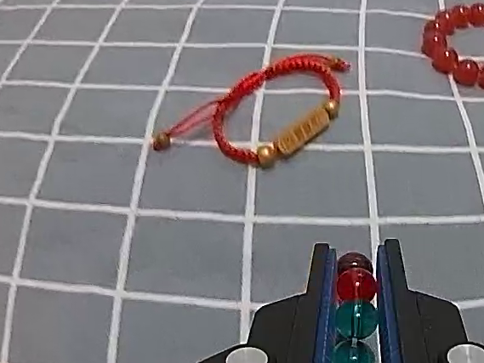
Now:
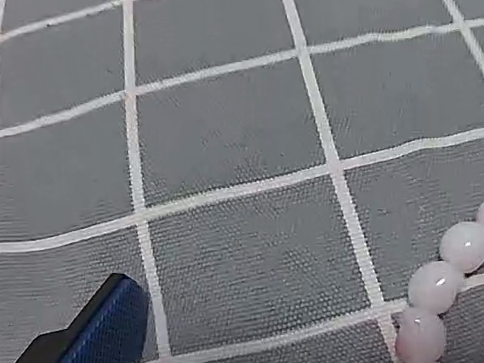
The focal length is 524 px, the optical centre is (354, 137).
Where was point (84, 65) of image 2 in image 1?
[466, 268]
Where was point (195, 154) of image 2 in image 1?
out of view
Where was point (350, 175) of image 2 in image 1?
out of view
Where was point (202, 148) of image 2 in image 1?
out of view
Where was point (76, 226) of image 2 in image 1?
out of view
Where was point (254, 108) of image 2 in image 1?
out of view
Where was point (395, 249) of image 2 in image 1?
out of view
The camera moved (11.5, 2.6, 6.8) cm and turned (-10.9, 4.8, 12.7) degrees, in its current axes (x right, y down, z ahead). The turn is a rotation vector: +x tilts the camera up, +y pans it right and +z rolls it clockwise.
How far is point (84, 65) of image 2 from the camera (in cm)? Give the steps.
In image 1: (466, 268)
Lens distortion: too large to triangulate
Estimated depth ≈ 14.3 cm
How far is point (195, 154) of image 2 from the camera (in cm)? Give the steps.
In image 1: out of view, so can't triangulate
Estimated depth ≈ 13.0 cm
